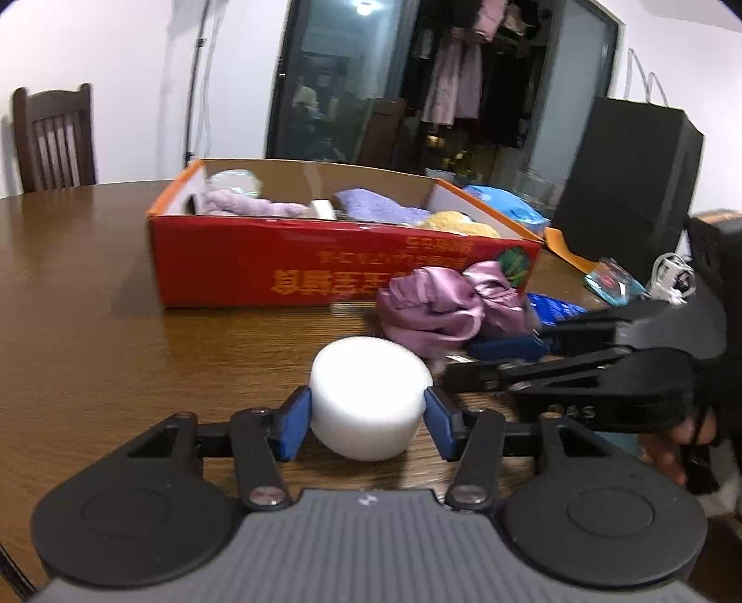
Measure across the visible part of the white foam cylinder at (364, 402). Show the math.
Physical size ≈ 5.8 cm
Opposite edges: (349, 459), (381, 339)
Size in pixels = √((381 - 349)² + (459 - 339)²) = 124 px
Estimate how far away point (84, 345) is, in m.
0.17
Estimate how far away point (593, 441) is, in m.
0.07
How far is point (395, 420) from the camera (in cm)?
13.4
